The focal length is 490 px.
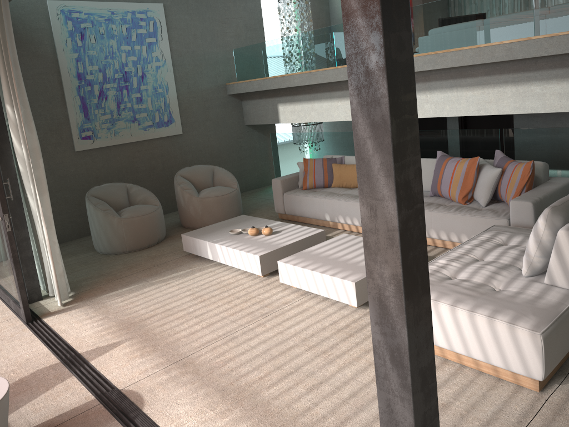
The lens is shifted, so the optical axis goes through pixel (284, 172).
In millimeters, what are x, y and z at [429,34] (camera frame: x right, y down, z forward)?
(1702, -1616, 5751)

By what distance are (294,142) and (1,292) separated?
17.0 ft

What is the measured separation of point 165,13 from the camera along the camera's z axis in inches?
305

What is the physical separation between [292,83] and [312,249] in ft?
11.3

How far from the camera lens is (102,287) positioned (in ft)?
16.3

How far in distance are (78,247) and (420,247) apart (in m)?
6.17

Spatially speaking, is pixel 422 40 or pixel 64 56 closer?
pixel 422 40

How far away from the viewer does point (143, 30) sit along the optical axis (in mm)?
7484

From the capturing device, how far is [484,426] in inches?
95.5

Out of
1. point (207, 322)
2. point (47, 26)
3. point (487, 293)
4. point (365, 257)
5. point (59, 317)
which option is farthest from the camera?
point (47, 26)

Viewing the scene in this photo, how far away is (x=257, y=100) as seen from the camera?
8.48 meters

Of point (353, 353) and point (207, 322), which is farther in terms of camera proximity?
point (207, 322)

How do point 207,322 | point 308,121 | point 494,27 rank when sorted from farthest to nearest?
1. point 308,121
2. point 494,27
3. point 207,322

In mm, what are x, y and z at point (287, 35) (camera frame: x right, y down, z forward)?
(45, -2486, 8918)

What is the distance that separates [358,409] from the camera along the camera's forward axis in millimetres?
2663

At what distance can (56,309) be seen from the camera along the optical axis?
14.8 ft

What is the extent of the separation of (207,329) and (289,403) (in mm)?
1191

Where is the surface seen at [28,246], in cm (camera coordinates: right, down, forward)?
(-245, 71, 471)

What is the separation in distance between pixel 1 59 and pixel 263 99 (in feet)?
14.8

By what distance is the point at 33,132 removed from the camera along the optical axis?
4.42 m

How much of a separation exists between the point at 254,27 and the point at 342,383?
7.20 m

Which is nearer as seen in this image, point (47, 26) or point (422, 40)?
point (422, 40)

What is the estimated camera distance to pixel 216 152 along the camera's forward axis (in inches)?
335
